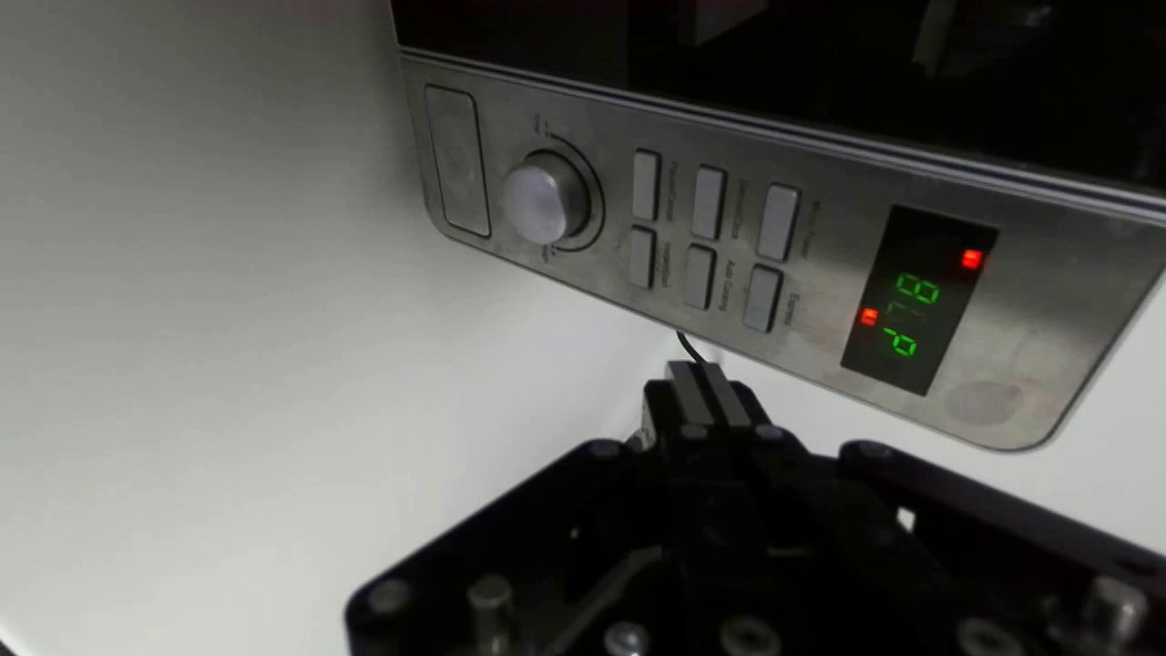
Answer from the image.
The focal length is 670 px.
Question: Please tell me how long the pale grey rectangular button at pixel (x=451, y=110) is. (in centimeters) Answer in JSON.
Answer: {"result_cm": 5.7}

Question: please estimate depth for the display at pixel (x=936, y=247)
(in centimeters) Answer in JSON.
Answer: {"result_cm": 16.6}

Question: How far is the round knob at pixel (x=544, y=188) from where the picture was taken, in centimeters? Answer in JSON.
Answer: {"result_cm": 22.3}

